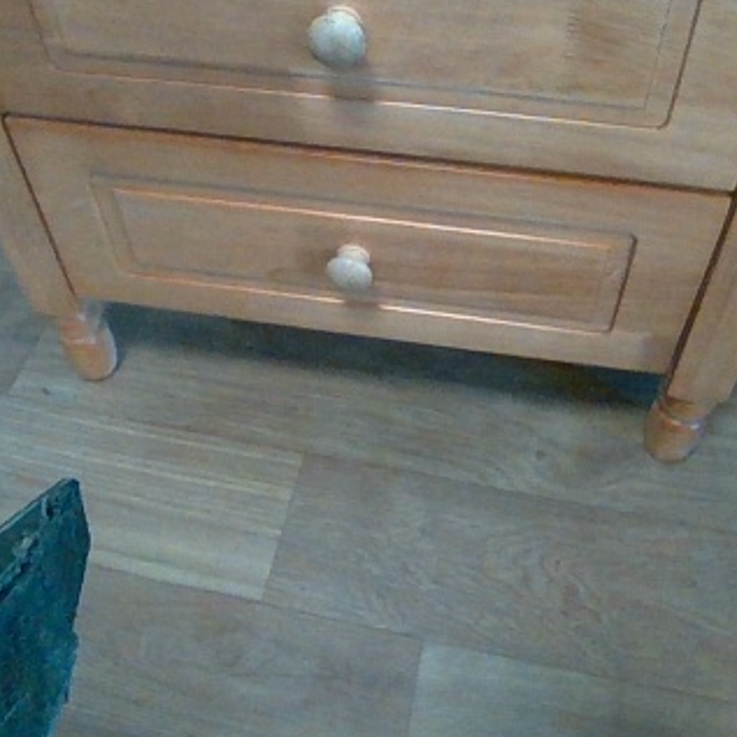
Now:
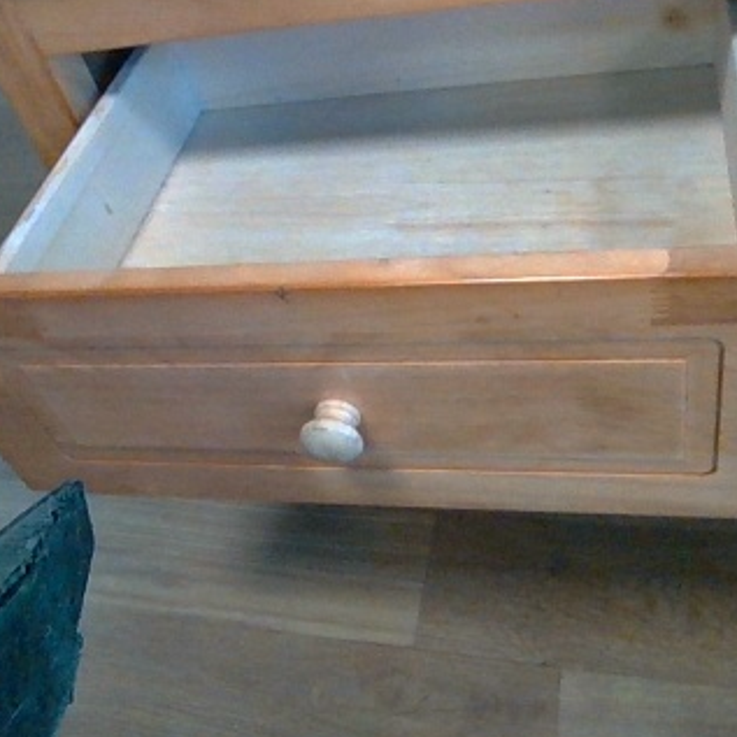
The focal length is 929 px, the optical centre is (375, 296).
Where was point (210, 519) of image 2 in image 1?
[42, 431]
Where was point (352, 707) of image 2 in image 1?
[184, 663]
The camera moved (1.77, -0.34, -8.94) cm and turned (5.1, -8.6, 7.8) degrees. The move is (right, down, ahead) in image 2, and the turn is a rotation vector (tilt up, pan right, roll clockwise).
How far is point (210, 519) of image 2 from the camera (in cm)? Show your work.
Same point in image 1: (42, 431)
Lens distortion: small
Corrected for the turn = (42, 431) rotated by (-5.1, 8.6, -7.8) degrees = (214, 544)
Parallax in y = 544 − 519 = 25 px
Pixels from centre = 544 − 296 = 248 px
Depth = (focal length × move down − pixels from centre × move ahead) ÷ parallax = (929 × (-0.34) − 248 × (-8.94)) ÷ 25 = (-315.86 − (-2217.12)) ÷ 25 = 1901.26 ÷ 25 = 76.1 cm
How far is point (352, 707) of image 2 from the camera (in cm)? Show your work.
Same point in image 1: (184, 663)
Lens distortion: small
Corrected for the turn = (184, 663) rotated by (-5.1, 8.6, -7.8) degrees = (379, 769)
Parallax in y = 769 − 707 = 62 px
Pixels from centre = 769 − 296 = 473 px
Depth = (focal length × move down − pixels from centre × move ahead) ÷ parallax = (929 × (-0.34) − 473 × (-8.94)) ÷ 62 = (-315.86 − (-4228.62)) ÷ 62 = 3912.76 ÷ 62 = 63.1 cm
